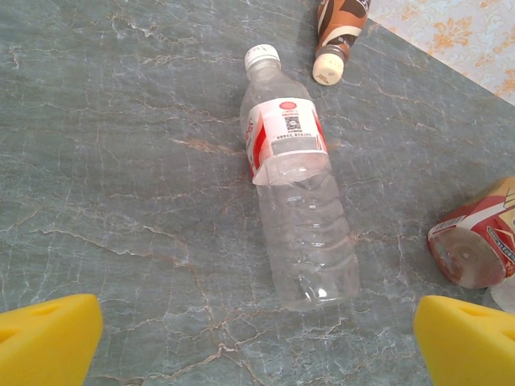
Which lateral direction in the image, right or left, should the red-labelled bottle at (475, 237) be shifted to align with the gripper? left
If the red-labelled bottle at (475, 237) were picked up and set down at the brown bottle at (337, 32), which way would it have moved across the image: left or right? left
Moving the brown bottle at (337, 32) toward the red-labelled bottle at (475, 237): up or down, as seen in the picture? down
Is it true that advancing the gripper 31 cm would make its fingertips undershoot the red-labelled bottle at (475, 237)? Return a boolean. false
